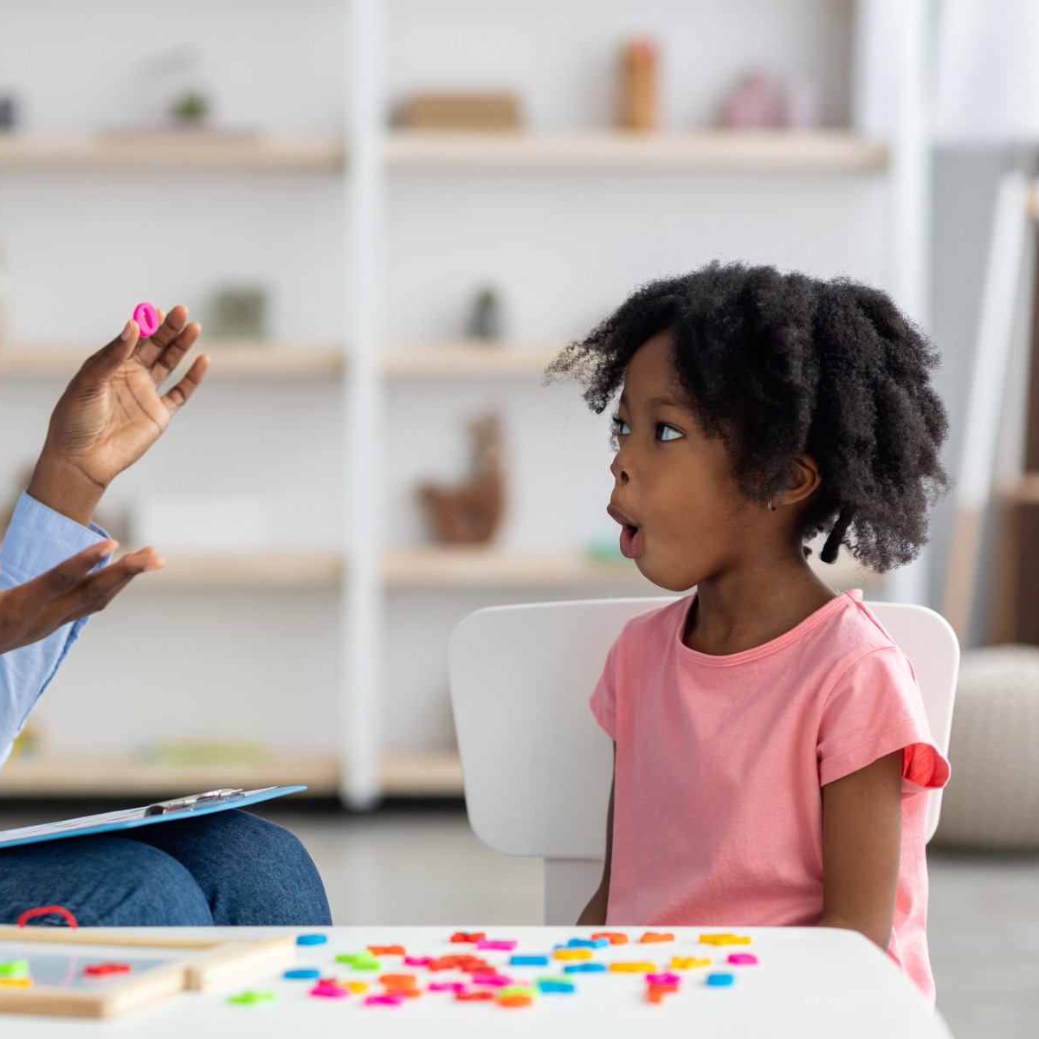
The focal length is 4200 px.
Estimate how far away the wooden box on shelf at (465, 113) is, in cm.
572.8
